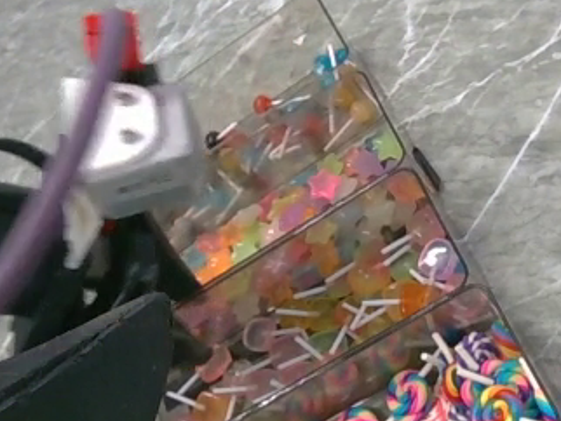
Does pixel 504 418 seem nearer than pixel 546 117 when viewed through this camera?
Yes

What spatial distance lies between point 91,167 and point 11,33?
1.870ft

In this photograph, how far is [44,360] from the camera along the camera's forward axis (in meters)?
0.11

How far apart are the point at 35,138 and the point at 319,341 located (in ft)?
1.24

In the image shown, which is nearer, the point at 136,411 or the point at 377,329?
the point at 136,411

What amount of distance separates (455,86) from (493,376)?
20.2cm

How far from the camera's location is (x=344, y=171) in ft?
1.44

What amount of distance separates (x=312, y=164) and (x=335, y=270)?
87 millimetres

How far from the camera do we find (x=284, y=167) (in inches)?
18.65

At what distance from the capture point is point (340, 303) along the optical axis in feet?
1.28

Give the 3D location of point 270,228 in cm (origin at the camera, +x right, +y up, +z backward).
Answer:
(-0.5, -1.2, -44.4)

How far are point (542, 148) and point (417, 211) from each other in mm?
82

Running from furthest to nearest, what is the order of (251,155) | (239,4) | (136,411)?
(239,4) → (251,155) → (136,411)

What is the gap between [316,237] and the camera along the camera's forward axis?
422 millimetres

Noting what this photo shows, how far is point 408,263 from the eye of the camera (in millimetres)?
376

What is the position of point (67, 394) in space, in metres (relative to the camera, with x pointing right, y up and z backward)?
(-0.032, -0.028, -0.108)

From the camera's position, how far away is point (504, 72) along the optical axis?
1.367ft

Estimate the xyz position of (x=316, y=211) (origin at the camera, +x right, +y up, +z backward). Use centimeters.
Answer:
(2.3, -0.1, -43.1)

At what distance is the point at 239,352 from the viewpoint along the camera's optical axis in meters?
0.42

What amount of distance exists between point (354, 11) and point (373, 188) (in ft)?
0.53

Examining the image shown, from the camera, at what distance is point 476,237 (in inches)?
14.95

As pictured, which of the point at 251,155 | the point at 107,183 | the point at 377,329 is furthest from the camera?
the point at 251,155

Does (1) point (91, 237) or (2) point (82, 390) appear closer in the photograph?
(2) point (82, 390)
